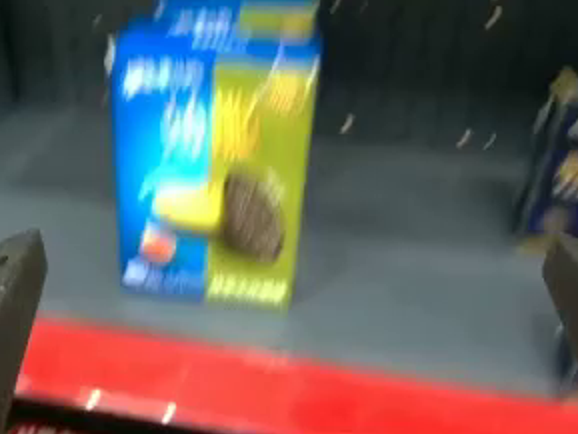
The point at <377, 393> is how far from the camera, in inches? Around 11.8 inches.
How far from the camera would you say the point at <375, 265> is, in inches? 14.9 inches or so.
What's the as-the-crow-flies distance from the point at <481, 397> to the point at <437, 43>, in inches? Straight line: 11.1 inches.
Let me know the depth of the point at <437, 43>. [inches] It's about 19.3 inches away.
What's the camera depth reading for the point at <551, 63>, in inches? It's about 19.2 inches away.
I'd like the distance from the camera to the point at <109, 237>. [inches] Roughly 14.5 inches.
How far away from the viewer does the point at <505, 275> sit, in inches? Estimated at 15.1 inches.
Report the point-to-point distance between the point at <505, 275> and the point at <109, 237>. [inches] I get 8.9 inches.
